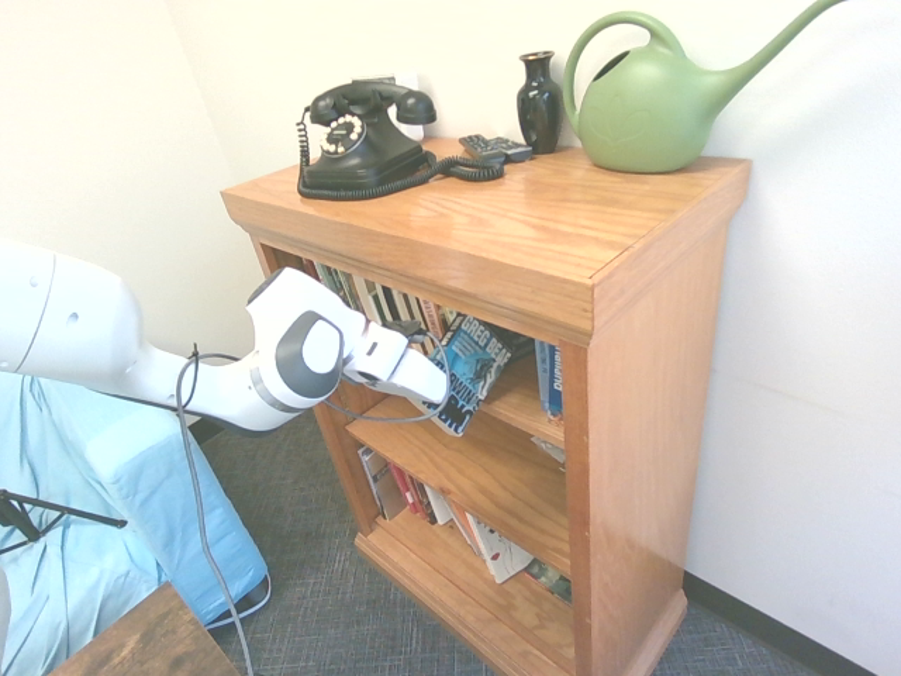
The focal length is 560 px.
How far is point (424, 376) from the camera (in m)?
0.706
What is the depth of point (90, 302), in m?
0.468
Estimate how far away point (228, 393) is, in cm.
66.3
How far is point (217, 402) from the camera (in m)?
0.659
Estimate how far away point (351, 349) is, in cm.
71.0
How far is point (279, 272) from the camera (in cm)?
67.3
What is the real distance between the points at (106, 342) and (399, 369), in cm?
32.2
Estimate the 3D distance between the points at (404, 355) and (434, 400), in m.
0.069
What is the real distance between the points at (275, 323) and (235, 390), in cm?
9.5
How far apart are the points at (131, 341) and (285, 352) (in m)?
0.152
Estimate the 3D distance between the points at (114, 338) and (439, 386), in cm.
36.7
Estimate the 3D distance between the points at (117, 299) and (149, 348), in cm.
12.4
